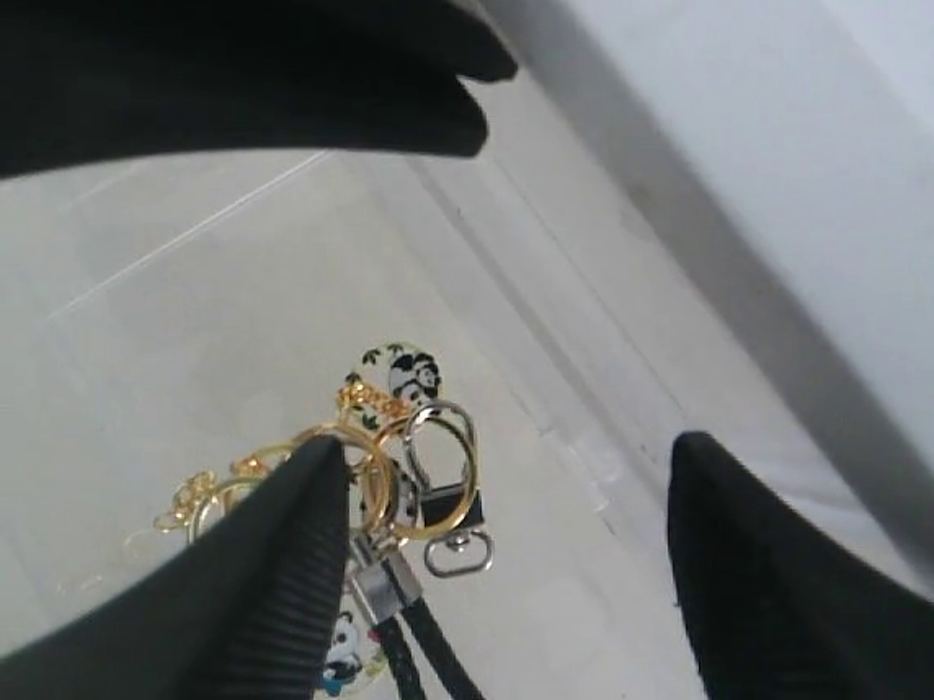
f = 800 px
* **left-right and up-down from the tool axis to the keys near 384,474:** 33 mm left / 46 mm down
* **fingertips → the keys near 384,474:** 91 mm
